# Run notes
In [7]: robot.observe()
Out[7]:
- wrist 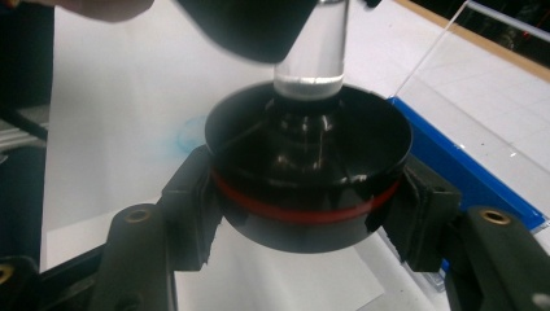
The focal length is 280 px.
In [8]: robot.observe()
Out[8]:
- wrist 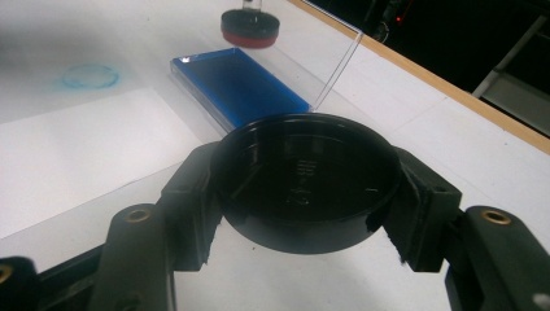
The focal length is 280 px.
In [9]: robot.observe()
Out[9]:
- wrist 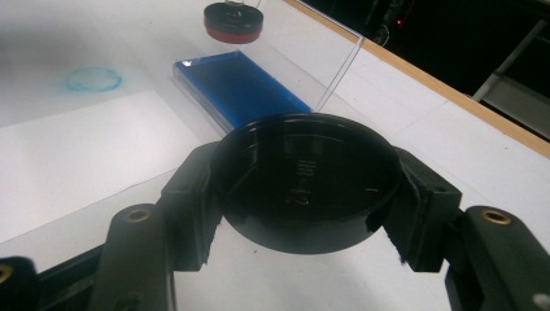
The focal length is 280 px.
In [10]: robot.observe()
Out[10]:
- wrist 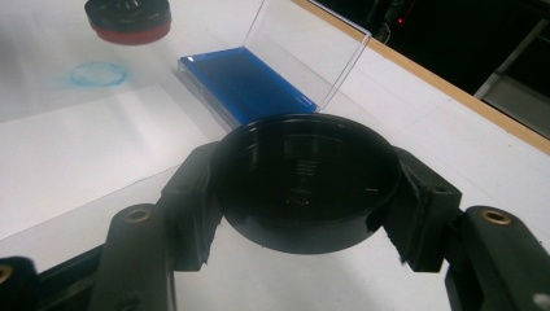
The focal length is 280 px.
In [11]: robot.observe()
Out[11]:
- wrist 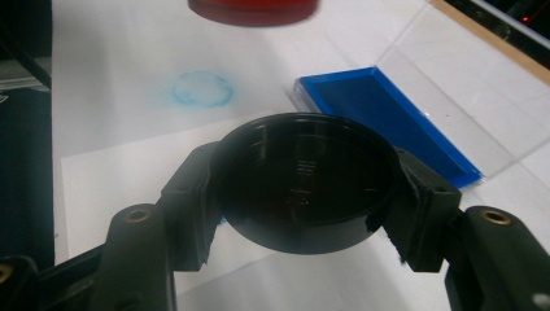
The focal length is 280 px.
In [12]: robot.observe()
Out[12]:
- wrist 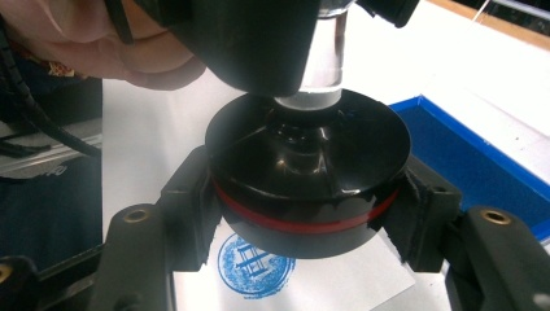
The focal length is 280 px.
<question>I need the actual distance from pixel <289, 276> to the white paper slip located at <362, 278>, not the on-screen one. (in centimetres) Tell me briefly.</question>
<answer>Just about 4 centimetres.</answer>
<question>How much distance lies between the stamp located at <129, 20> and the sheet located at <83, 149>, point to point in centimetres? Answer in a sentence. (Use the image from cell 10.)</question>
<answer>I get 10 centimetres.</answer>
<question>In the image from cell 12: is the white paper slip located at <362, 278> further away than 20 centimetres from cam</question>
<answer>nope</answer>
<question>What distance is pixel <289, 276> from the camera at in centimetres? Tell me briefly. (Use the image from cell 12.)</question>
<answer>Looks like 15 centimetres.</answer>
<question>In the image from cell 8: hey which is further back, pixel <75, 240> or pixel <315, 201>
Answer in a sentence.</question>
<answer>I think pixel <75, 240>.</answer>
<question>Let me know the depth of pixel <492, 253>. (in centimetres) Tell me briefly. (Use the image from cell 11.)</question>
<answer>Roughly 5 centimetres from the viewpoint.</answer>
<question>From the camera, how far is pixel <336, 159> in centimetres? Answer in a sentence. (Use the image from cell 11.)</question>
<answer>That's 13 centimetres.</answer>
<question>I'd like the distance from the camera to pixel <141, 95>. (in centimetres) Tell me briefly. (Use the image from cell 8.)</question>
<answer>Depth: 27 centimetres.</answer>
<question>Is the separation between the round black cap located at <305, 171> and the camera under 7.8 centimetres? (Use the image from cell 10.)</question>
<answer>nope</answer>
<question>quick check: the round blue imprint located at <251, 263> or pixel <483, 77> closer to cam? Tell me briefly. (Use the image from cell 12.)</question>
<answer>Going with the round blue imprint located at <251, 263>.</answer>
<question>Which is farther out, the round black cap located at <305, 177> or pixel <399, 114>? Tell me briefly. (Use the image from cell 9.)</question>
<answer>pixel <399, 114></answer>
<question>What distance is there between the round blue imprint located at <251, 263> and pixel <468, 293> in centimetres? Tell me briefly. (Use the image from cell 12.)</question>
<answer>Roughly 12 centimetres.</answer>
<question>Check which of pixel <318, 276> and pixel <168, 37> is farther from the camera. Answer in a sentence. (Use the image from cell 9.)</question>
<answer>Pixel <168, 37> lies farther out.</answer>
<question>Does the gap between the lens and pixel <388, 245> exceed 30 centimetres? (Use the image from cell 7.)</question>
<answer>nope</answer>
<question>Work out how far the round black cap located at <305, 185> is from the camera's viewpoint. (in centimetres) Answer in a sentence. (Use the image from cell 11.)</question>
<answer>It's about 11 centimetres away.</answer>
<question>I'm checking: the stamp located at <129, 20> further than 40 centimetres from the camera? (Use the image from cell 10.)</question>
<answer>nope</answer>
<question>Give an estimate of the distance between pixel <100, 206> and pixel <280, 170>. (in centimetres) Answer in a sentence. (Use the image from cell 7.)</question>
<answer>It comes to 14 centimetres.</answer>
